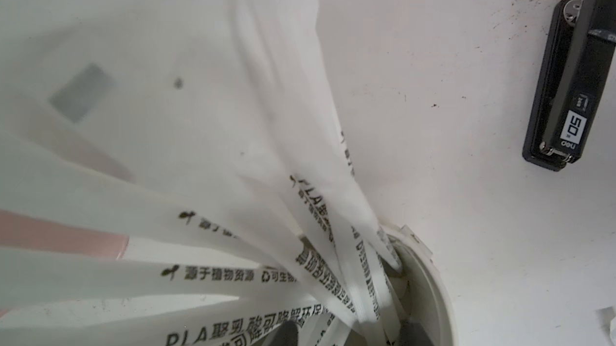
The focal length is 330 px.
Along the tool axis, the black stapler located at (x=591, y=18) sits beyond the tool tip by 190 millimeters.
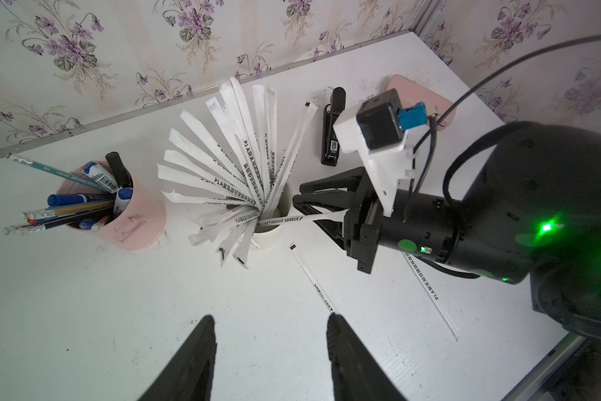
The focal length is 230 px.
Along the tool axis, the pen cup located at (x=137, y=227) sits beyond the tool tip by 206 millimeters.
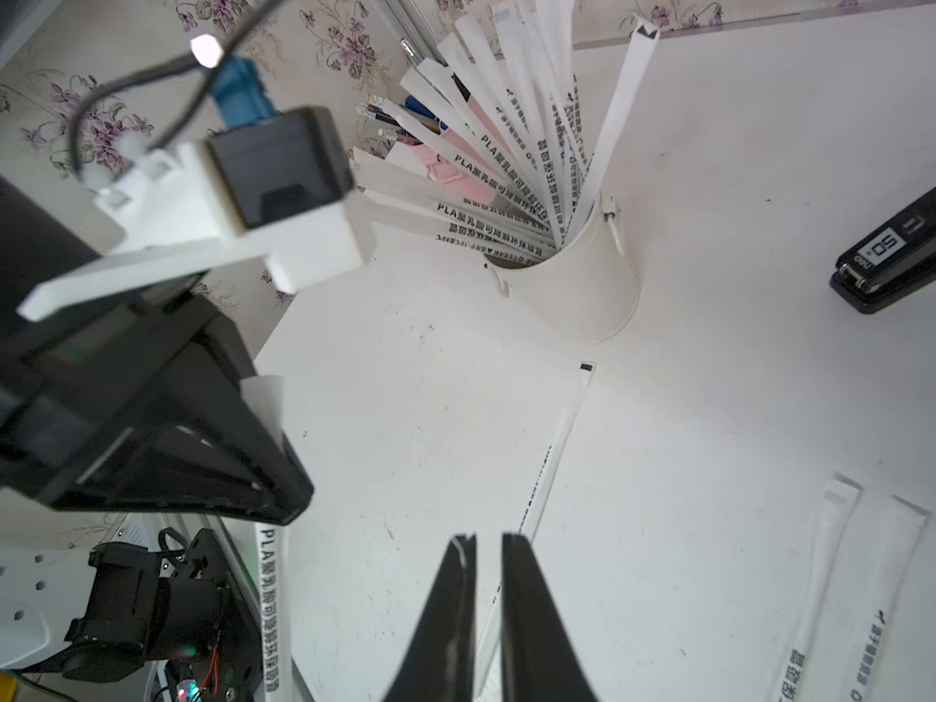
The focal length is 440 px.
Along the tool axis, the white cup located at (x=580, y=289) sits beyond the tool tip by 225 millimeters.
